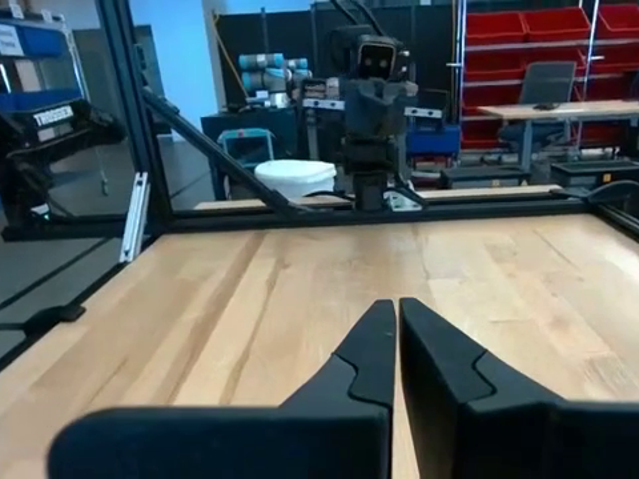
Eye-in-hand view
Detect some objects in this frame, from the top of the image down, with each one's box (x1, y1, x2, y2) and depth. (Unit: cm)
1. red storage bin: [522, 7, 591, 43]; 361.3 cm
2. red storage bin: [466, 12, 527, 45]; 372.7 cm
3. blue storage bin: [19, 27, 67, 57]; 332.9 cm
4. red storage bin: [523, 47, 586, 77]; 363.9 cm
5. red storage bin: [465, 52, 525, 81]; 383.5 cm
6. black office chair: [498, 61, 576, 152]; 344.9 cm
7. white plastic tub: [254, 160, 337, 200]; 220.1 cm

